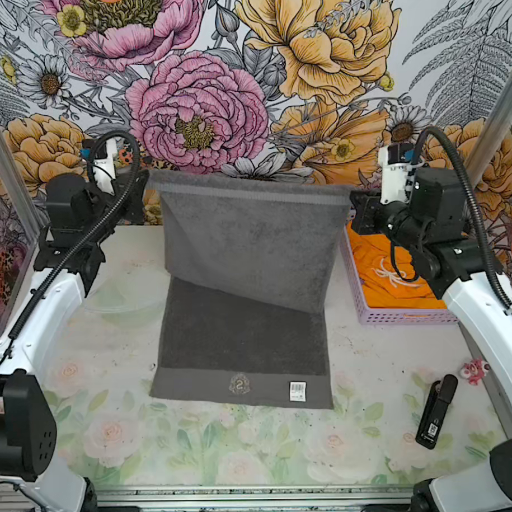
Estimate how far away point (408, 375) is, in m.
0.958
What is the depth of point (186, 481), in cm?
81.0
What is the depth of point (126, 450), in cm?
85.0
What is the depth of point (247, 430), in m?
0.872
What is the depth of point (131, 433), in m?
0.866
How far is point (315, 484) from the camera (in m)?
0.812
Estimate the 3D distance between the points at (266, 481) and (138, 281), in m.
0.573
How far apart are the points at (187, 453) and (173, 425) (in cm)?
6.4
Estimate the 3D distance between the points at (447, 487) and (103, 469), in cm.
60.0
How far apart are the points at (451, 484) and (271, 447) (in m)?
0.339
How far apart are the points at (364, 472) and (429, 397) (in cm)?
22.7
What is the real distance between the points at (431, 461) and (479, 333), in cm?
46.6
